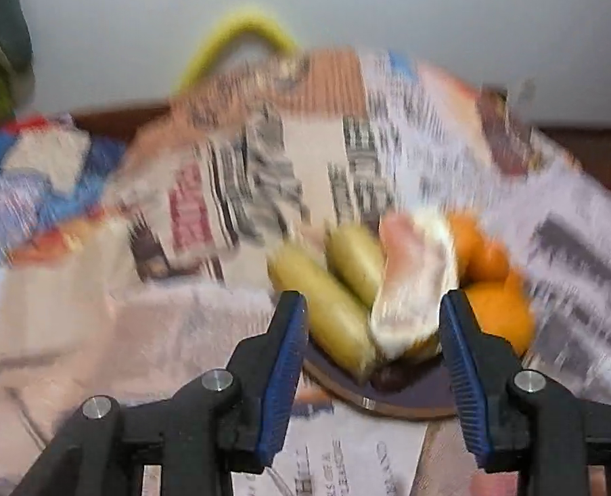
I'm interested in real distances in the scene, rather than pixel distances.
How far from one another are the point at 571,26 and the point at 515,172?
1.59 m

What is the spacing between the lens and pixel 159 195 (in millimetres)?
399

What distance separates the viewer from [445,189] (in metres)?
0.46

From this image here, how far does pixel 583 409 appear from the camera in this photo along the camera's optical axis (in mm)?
67

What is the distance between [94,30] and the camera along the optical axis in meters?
1.24

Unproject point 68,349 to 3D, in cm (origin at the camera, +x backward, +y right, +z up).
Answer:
(-29.8, -19.9, -8.8)

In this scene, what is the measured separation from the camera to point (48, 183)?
0.75 meters

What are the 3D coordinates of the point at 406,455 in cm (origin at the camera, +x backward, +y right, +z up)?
(-22.5, 5.5, -12.8)

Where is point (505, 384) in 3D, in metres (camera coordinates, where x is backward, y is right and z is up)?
(-0.077, 0.041, -0.030)

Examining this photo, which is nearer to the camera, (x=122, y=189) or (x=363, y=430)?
(x=363, y=430)

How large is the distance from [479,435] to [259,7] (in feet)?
4.98

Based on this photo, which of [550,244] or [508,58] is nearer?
[550,244]

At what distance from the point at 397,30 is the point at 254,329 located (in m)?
1.47

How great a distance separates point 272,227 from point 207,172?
0.352ft

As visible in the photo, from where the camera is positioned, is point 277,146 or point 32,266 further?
point 277,146

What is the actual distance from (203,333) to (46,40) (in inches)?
60.80

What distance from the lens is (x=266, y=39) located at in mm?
1361

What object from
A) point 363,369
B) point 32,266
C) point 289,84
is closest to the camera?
point 363,369

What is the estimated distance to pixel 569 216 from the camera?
41.6 cm

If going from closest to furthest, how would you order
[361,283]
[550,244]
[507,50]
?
[361,283] → [550,244] → [507,50]

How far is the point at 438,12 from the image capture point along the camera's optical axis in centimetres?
136.3

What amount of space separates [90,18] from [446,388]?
1587 mm

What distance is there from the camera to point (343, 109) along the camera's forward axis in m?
0.59
